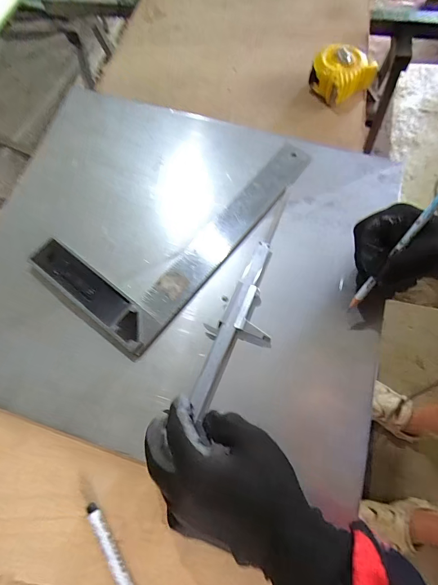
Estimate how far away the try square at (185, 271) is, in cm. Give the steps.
Endpoints: (296, 148), (114, 346)
True span ≈ 34.8 cm
Span in pixels = sqrt((296 - 114)^2 + (346 - 148)^2) = 269 px
Focal length ≈ 330 px
Depth = focal length * true span / span in pixels = 330 * 34.8 / 269 = 42.7 cm
